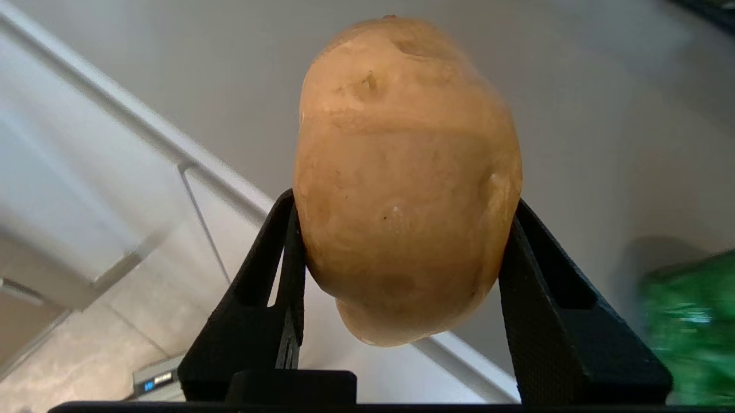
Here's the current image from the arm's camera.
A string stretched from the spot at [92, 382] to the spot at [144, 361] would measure 143 mm.
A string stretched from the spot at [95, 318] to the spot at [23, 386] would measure 235 mm.
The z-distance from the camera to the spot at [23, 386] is 1025 mm.
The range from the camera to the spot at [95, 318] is 1085 mm.
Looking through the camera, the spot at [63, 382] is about 1036 mm away.
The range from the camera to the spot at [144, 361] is 1088 mm.
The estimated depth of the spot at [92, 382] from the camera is 1054 mm.
